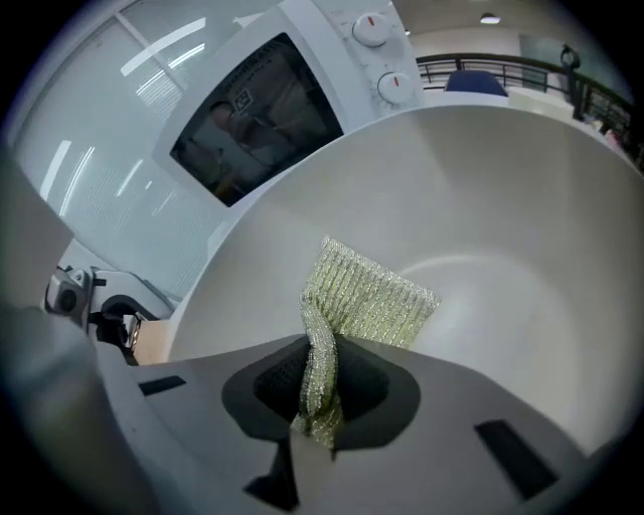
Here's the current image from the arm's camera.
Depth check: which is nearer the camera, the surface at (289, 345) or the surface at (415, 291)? The surface at (289, 345).
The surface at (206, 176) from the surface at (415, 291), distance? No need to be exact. 35 centimetres.
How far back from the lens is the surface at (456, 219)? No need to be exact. 10 centimetres.
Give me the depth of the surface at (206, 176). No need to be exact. 22 centimetres.
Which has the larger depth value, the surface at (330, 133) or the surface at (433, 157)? The surface at (330, 133).
